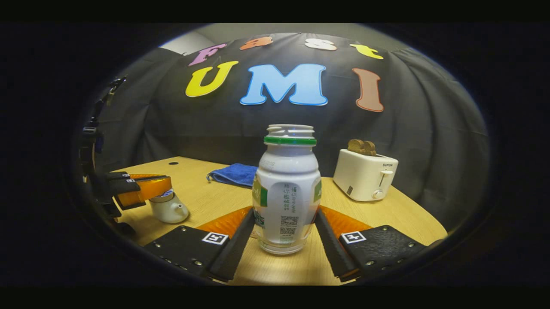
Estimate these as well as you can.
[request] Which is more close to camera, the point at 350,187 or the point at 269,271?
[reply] point at 269,271
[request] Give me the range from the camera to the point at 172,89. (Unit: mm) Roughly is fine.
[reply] 560
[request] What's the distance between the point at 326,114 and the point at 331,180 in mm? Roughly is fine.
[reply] 297
